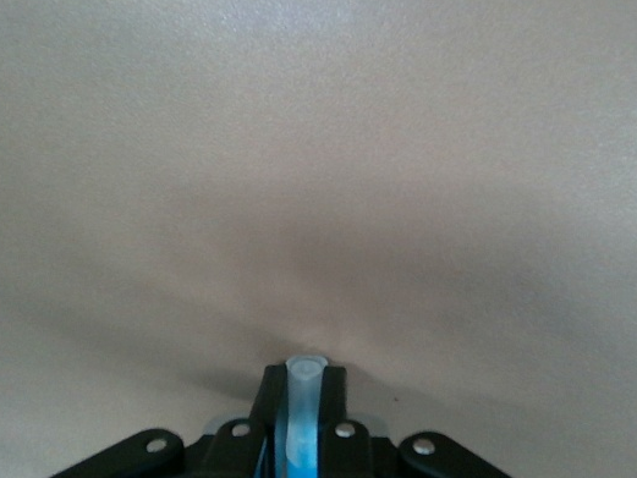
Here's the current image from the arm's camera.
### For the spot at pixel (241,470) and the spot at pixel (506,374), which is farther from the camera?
the spot at pixel (506,374)

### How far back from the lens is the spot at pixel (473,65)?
around 138 millimetres

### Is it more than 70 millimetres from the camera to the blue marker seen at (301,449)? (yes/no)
yes

